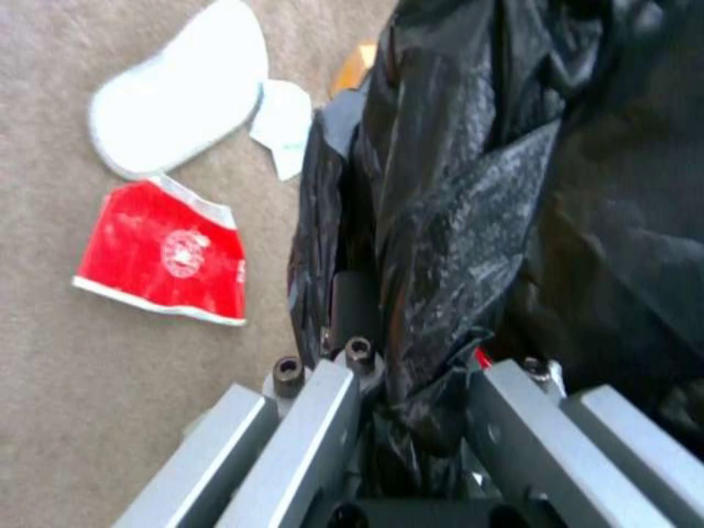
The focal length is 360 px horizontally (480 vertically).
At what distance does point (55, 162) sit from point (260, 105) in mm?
246

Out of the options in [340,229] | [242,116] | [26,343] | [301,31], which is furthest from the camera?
[301,31]

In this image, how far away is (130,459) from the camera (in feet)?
1.110

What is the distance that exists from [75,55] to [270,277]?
285mm

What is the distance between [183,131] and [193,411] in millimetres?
239

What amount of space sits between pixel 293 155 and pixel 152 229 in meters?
0.226

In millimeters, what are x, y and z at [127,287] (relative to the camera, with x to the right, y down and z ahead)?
(-219, 17, 347)

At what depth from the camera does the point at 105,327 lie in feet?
1.149

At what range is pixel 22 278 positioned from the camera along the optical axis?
0.320 meters

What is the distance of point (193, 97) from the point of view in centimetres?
42.7

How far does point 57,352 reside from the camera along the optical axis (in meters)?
0.323

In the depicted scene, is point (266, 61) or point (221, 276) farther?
point (266, 61)

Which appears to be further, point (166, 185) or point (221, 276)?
point (221, 276)

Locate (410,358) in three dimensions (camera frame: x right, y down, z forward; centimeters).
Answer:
(1.5, 1.8, 9.0)

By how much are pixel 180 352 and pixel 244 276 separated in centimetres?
10.3

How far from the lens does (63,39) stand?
389 millimetres

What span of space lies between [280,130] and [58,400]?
34.7cm

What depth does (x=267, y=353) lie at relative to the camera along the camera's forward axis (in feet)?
1.470

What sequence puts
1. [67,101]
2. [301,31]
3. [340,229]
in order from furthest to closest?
[301,31], [67,101], [340,229]

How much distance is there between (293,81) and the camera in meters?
0.587

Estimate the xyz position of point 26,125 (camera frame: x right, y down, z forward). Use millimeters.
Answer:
(-321, -103, 350)

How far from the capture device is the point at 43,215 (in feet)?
1.117

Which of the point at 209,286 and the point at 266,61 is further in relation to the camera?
the point at 266,61
